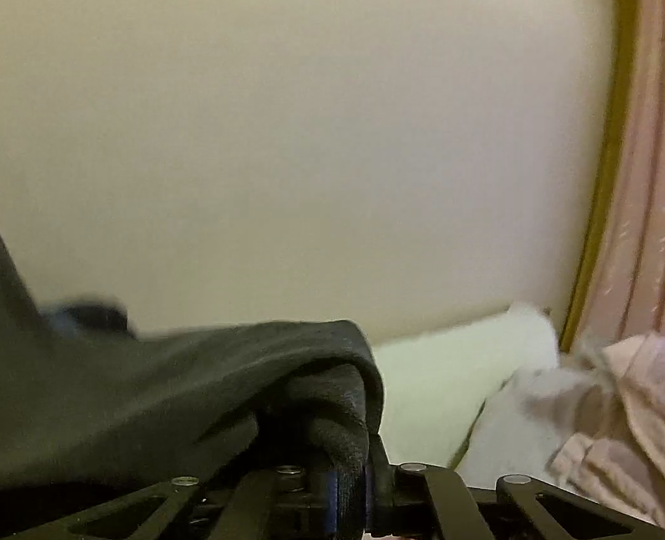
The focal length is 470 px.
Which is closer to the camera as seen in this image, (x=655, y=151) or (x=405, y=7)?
(x=405, y=7)

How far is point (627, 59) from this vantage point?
1171 millimetres

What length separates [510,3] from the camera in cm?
78.9

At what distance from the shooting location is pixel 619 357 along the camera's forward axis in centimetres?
56.1

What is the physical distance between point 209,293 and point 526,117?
2.435 ft

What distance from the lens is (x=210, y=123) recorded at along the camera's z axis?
50.8cm

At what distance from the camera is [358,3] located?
0.58 m

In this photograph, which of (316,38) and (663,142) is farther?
(663,142)

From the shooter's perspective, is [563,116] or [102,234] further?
[563,116]

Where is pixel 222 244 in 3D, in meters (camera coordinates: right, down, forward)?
(-0.130, -0.031, 0.556)

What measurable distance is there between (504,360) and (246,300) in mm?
421

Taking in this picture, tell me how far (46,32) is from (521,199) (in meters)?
0.91

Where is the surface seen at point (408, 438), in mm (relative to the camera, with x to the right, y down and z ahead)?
(103, 226, 605)

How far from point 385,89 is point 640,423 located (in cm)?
57.8

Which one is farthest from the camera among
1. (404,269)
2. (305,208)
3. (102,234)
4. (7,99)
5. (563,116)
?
(563,116)

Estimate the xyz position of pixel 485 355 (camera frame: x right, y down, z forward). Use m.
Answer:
(0.244, 0.131, 0.716)

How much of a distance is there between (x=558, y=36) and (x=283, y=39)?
0.76 meters

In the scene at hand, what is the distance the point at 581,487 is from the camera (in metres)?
0.49

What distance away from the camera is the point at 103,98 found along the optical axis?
0.43 m

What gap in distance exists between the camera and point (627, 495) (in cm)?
45.4

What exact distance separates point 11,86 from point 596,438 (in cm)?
80.8

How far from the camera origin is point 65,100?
0.40 metres

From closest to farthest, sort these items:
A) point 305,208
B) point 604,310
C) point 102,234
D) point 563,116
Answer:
point 102,234, point 305,208, point 563,116, point 604,310
